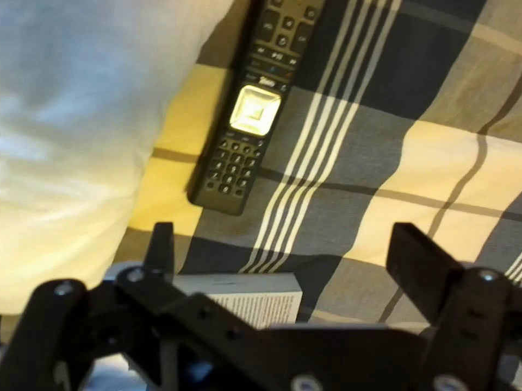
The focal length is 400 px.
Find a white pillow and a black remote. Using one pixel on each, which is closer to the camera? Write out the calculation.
White pillow: at (13, 90), depth ≈ 22.7 cm
Black remote: at (231, 161), depth ≈ 32.3 cm
Comparison: 22.7 < 32.3
Answer: white pillow
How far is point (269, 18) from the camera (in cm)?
27.8
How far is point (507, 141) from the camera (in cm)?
37.5
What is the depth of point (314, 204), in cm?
37.2
